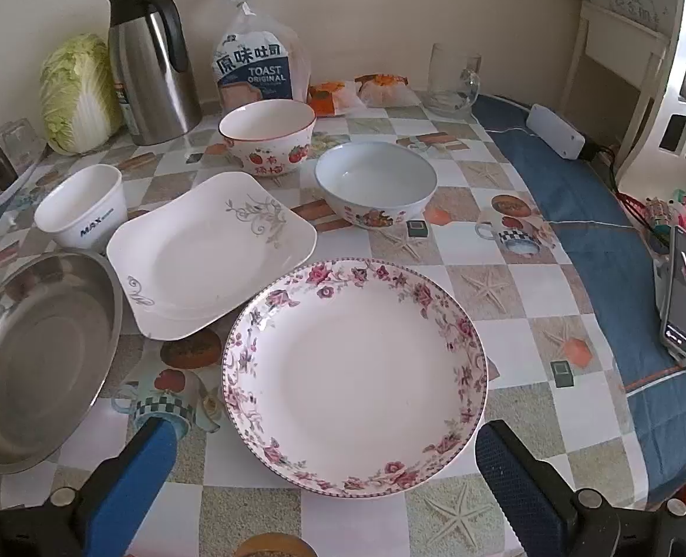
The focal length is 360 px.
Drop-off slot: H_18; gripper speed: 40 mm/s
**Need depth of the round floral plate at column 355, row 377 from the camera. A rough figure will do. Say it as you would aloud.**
twenty-five centimetres

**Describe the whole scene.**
Several plates and bowls are spread over a table with a checked, patterned cloth. Food and drink containers stand near the wall at the back. Two dark gripper fingers with blue on them reach in from the bottom corners.

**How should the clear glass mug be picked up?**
Gently, by its handle

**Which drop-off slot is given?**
H_18

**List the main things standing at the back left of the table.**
A cabbage, a metal jug and a bag of toast

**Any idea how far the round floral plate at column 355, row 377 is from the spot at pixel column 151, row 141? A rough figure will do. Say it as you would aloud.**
forty-nine centimetres

